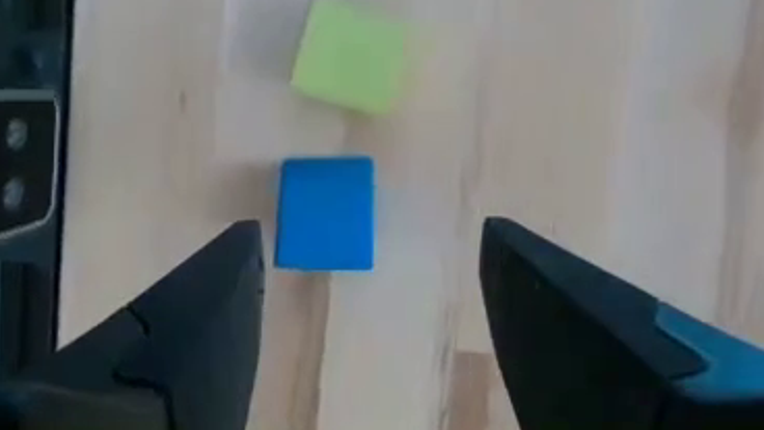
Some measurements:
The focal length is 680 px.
How far ahead of your fingertips is the blue block @ (329,183), counting only the way the gripper faces? 4 inches
Verify: TCP axis passes within 0.56 inches of the blue block @ (329,183). Return a boolean. false
Question for the scene: gripper goes 7.8 inches ahead in its facing direction — is the light green block @ (351,59) still beyond it? Return a boolean. false
